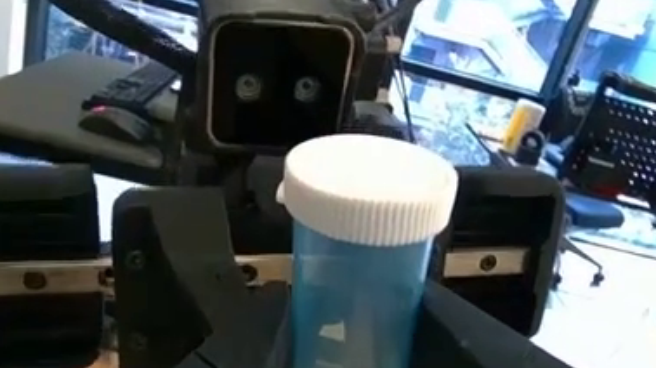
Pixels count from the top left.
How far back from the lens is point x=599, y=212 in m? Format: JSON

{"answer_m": 3.09}

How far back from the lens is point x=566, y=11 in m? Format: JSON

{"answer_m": 3.52}

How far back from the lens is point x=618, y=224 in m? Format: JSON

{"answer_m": 3.20}

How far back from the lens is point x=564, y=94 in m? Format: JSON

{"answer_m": 2.36}

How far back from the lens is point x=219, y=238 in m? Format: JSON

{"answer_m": 0.15}

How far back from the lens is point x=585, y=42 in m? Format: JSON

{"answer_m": 3.60}

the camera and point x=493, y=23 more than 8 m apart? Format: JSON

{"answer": false}

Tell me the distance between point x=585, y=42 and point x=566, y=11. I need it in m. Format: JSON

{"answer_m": 0.24}

